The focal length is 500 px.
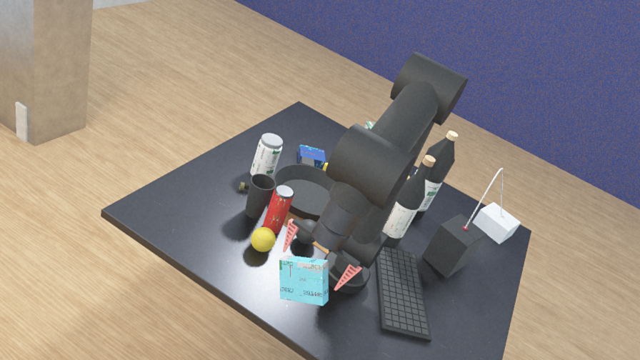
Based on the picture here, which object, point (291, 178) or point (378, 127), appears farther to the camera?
point (291, 178)

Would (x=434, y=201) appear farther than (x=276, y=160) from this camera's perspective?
Yes

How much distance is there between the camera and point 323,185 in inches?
62.43

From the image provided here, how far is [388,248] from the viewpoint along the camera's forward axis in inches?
56.18

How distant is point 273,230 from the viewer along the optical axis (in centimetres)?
133.6

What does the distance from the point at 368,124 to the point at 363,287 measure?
556mm

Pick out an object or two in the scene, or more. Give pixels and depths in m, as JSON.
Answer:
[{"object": "cup", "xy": [258, 194], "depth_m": 1.315}, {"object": "ball", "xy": [263, 239], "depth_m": 1.242}, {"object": "bottle", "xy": [408, 203], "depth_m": 1.363}, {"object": "box", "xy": [312, 154], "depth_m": 1.678}]

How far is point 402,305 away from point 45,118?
6.663 feet

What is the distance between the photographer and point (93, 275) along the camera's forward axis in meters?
1.984

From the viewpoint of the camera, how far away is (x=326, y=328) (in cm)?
115.1

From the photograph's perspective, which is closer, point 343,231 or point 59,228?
point 343,231

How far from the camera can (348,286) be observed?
1.238m

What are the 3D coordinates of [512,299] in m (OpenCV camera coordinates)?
(0.562, 0.349, 1.451)

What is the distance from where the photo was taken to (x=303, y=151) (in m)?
1.677

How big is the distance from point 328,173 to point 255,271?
0.535 m

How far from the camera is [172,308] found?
6.488 ft

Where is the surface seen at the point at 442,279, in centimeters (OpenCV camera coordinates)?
(35.0, 28.5, 142.2)

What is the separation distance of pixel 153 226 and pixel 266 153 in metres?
0.390
